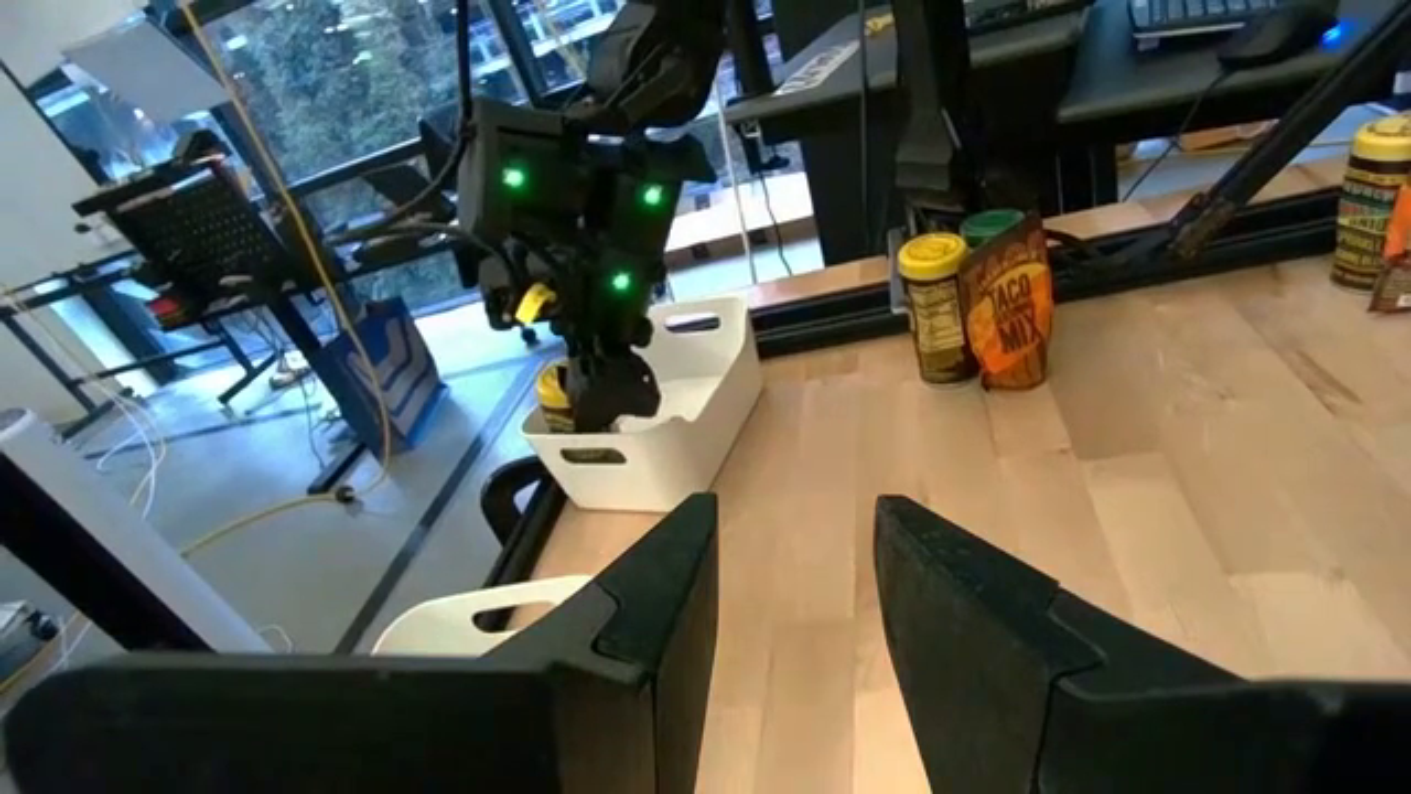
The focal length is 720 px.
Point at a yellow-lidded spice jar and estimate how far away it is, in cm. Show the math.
Pixel: (933, 252)
Opposite edges: (930, 234), (944, 383)
Apparent span = sqrt((944 - 930)**2 + (383 - 234)**2) = 150 px
Actual span ~ 11.4 cm
Depth = focal length * actual span / apparent span = 720 * 11.4 / 150 = 54.7 cm
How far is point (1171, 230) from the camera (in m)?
0.56
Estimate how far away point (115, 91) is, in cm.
291.1
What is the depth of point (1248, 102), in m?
0.71
